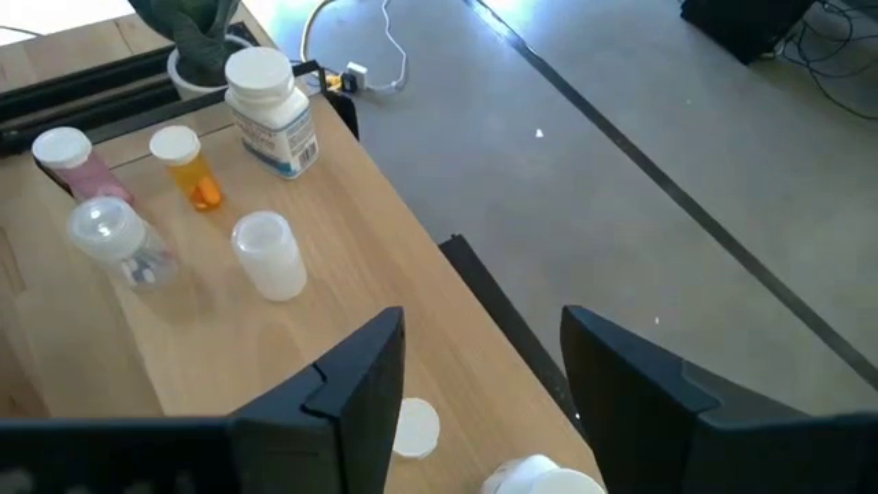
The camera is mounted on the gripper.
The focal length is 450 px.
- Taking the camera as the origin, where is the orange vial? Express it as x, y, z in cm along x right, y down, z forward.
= [-16.5, -6.2, 26.7]
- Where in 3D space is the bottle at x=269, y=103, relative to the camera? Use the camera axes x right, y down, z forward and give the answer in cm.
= [-11.3, -9.1, 28.0]
